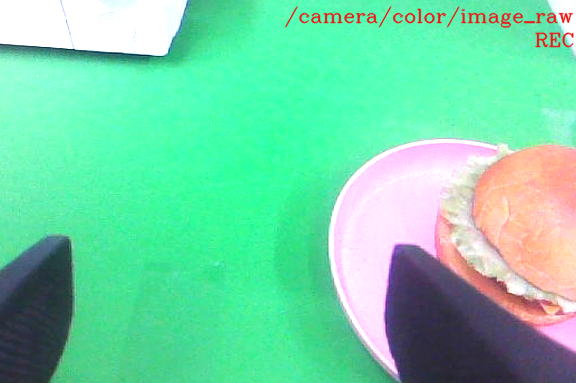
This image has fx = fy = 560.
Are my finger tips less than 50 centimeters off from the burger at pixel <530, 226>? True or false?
true
